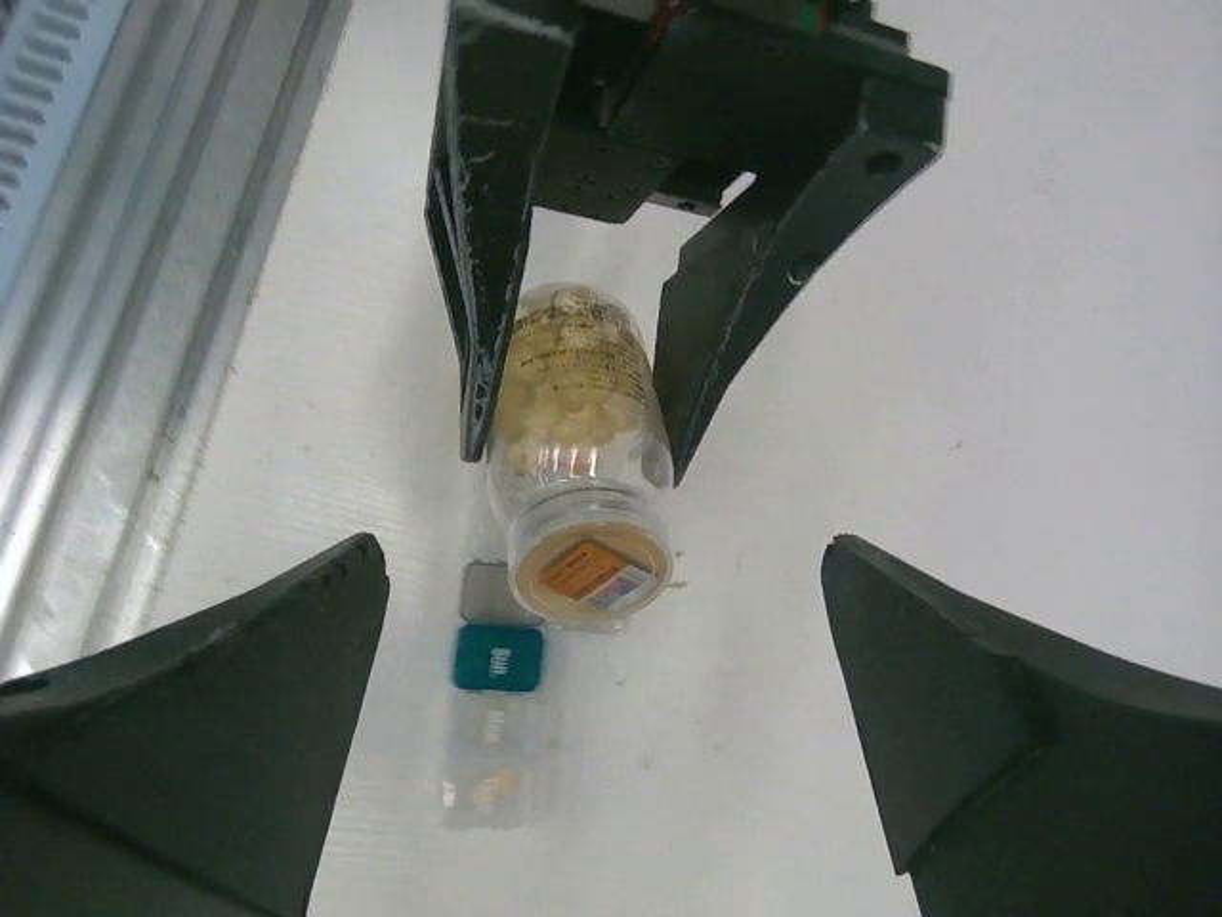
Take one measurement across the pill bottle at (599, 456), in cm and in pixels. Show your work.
True size: about 4.7 cm
Edge pixels: (489, 456), (669, 456)
Size in pixels = 669 - 489 = 180 px
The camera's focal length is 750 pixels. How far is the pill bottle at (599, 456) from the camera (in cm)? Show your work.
Distance from the camera = focal length * true size / size in pixels = 750 * 4.7 / 180 = 19.6 cm
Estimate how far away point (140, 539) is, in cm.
31.3
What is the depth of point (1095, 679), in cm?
7.8
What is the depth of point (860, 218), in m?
0.17
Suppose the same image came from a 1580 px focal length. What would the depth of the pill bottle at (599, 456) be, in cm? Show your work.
Distance from the camera = focal length * true size / size in pixels = 1580 * 4.7 / 180 = 41.3 cm
